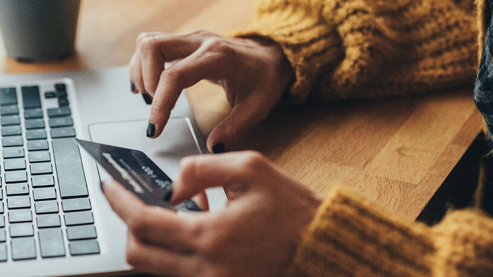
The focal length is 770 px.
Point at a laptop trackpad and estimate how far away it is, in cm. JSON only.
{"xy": [155, 147], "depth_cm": 54.6}
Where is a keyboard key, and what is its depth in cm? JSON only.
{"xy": [68, 168], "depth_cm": 51.1}
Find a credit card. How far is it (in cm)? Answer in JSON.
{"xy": [135, 173], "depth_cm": 49.3}
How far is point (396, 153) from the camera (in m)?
0.556
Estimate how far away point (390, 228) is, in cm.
40.3
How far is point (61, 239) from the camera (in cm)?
44.2
